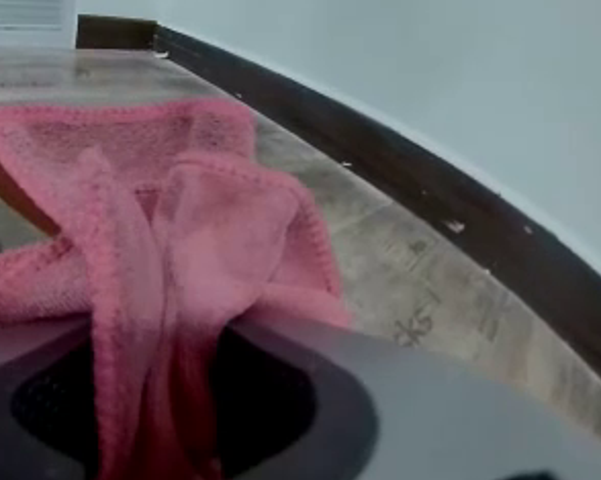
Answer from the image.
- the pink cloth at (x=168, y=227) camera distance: 87mm.
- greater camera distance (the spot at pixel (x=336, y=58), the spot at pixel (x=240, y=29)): The spot at pixel (x=240, y=29).
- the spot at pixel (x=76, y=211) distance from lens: 66mm.
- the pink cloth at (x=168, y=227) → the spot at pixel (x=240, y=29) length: 603mm.
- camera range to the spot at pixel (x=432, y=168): 416mm.
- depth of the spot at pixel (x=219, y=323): 90mm.
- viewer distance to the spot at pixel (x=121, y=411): 75mm.
